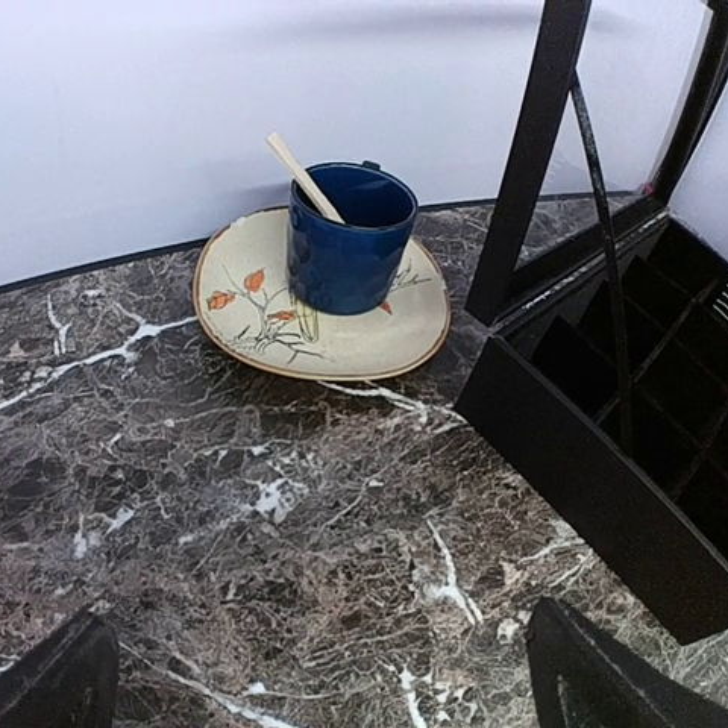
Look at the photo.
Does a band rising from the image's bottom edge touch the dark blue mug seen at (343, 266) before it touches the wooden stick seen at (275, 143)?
yes
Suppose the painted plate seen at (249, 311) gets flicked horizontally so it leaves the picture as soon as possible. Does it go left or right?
left
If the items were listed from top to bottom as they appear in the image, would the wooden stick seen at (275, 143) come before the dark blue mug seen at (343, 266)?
yes
